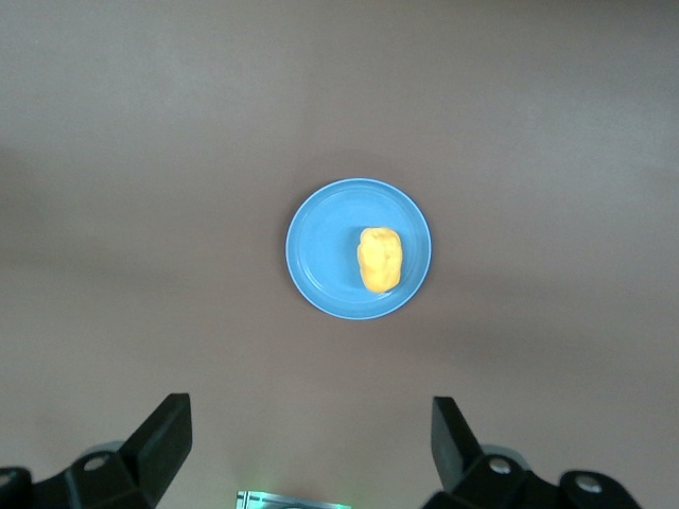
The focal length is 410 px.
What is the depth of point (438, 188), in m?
0.56
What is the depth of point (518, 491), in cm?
9.6
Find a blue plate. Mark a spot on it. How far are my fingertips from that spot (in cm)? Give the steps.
Where the fingertips would meet: at (315, 405), depth ≈ 16.4 cm
Blue plate: at (329, 223), depth ≈ 56.8 cm
Ahead = object depth − fingertip depth = 56.8 − 16.4 = 40.4 cm
Right of the fingertips ≈ -0.7 cm
Down from the fingertips ≈ -10.5 cm
Total distance = √(ahead² + right² + down²) = √(40.4² + (-0.7)² + (-10.5)²) = 41.7 cm
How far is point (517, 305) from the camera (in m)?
0.60
